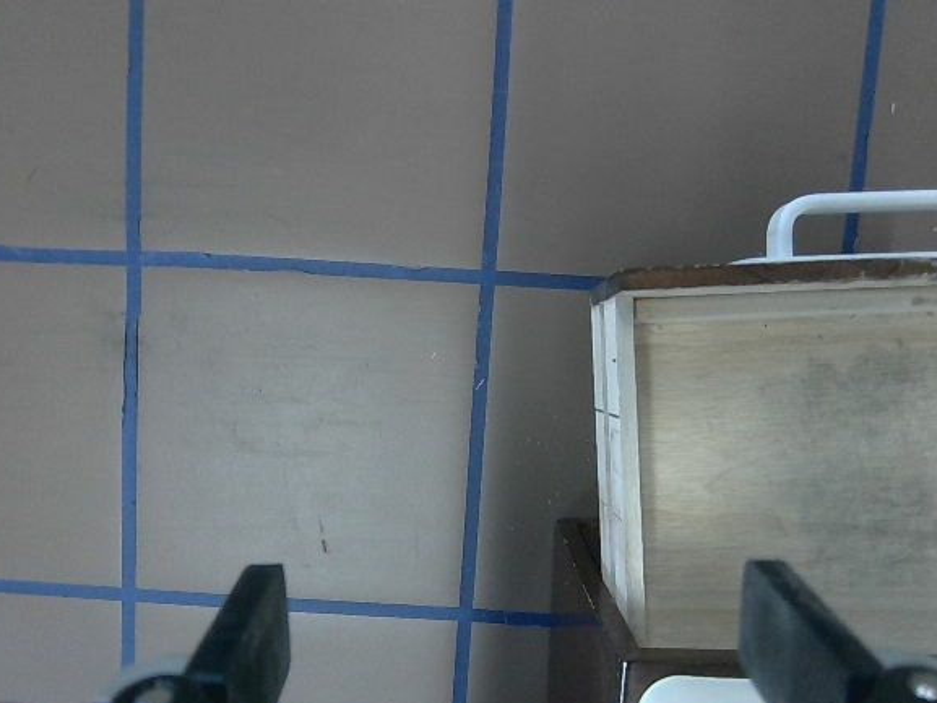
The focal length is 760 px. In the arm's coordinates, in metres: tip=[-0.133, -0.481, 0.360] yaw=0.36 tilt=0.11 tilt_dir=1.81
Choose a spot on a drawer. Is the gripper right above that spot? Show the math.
Drawer: at (804, 473)
Where the gripper would land: (482, 391)
Offset right in the image ≈ 0.166 m
Offset up in the image ≈ -0.034 m
Image right, in the arm's axes = (cos(yaw), sin(yaw)) = (cos(0.36), sin(0.36)) = (0.936, 0.352)
Image up, in the arm's axes = (-sin(yaw), cos(yaw)) = (-0.352, 0.936)
Move = offset right · image right + offset up · image up = 0.166 · (0.936, 0.352) + (-0.034) · (-0.352, 0.936) = (0.167, 0.027) m
New position = tip + move = (-0.133, -0.481) + (0.167, 0.027) = (0.034, -0.454) m
Distance to move = √(0.167² + 0.027²) = 0.169 m
Lined up (within 0.02 m)? 0.169 ≥ 0.02, so no
